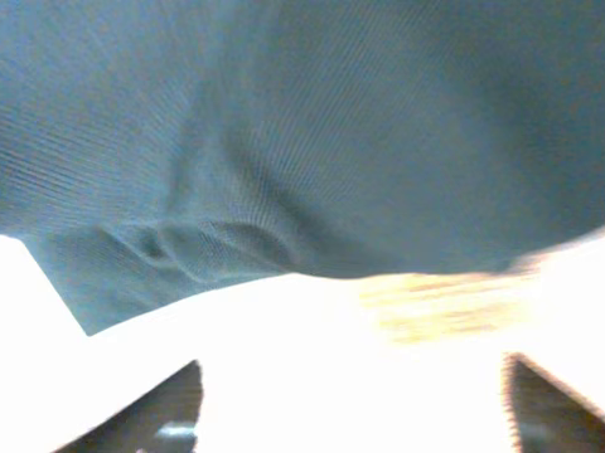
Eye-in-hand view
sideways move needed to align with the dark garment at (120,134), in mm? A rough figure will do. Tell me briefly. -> About 73 millimetres to the left, I think.
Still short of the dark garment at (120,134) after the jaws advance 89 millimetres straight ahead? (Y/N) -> N
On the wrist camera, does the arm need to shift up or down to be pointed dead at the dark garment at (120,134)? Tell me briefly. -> I'd say up.
